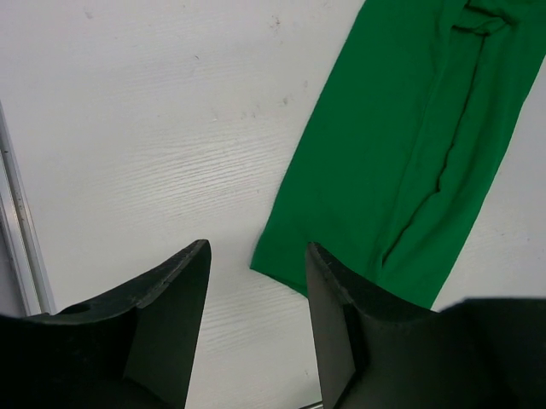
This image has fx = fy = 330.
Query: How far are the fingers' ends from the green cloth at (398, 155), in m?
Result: About 0.278 m
